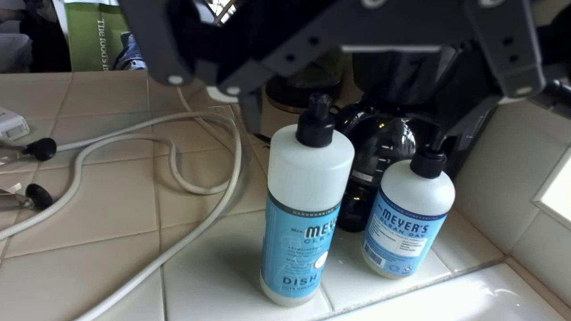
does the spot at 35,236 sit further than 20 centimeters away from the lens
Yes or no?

Yes.

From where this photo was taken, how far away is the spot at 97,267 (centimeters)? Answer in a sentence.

The estimated depth of the spot at 97,267 from the camera is 23.3 centimeters.

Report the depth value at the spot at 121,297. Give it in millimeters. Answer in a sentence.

The depth of the spot at 121,297 is 212 millimeters.

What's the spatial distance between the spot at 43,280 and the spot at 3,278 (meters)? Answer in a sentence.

A string stretched from the spot at 43,280 to the spot at 3,278 would measure 0.026 meters.

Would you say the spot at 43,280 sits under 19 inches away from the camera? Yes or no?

Yes.

